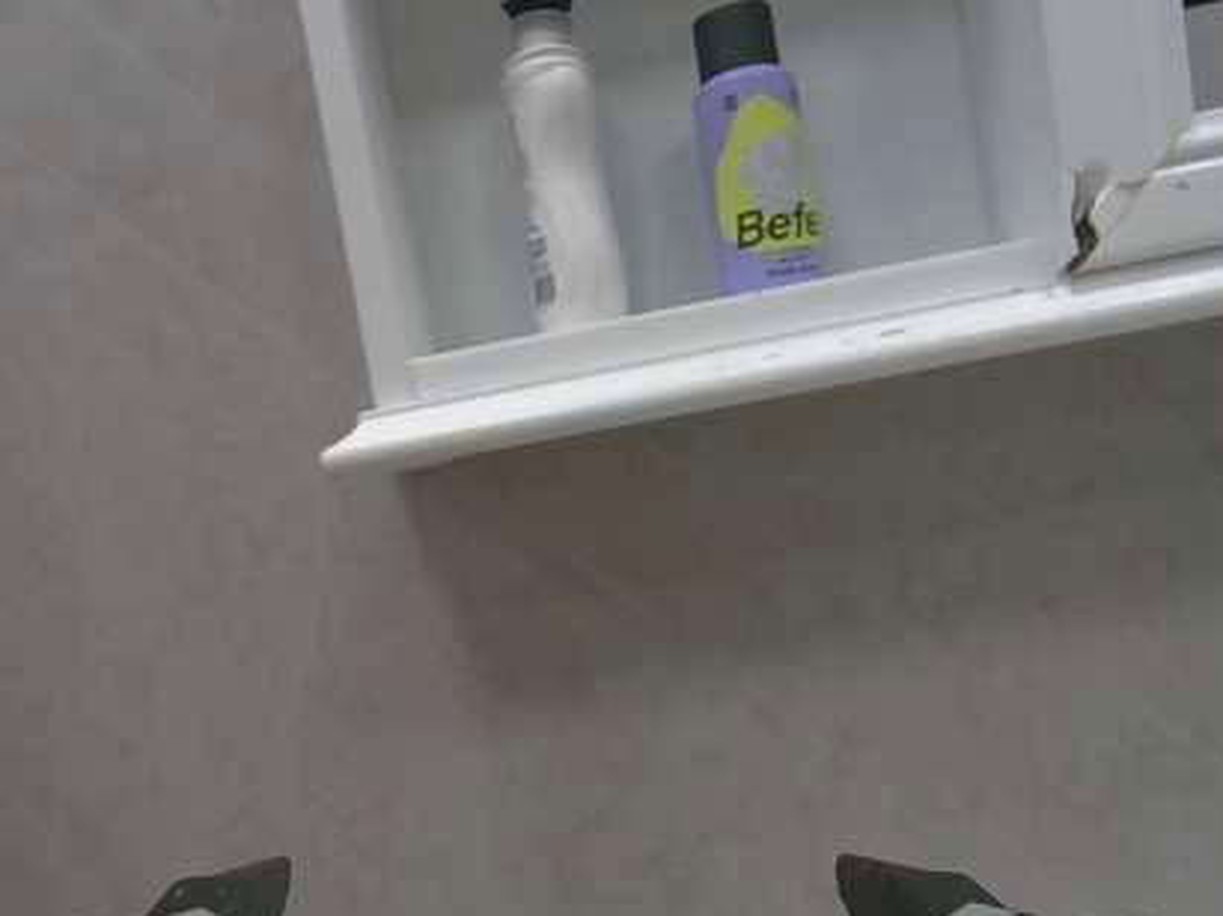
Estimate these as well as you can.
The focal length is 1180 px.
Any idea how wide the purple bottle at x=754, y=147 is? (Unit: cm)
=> 4.3 cm
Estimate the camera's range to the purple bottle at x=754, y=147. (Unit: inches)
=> 19.2 in
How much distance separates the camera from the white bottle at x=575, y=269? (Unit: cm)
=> 50.5 cm
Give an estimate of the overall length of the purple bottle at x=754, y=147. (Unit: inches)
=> 4.7 in
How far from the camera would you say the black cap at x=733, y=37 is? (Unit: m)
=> 0.487 m
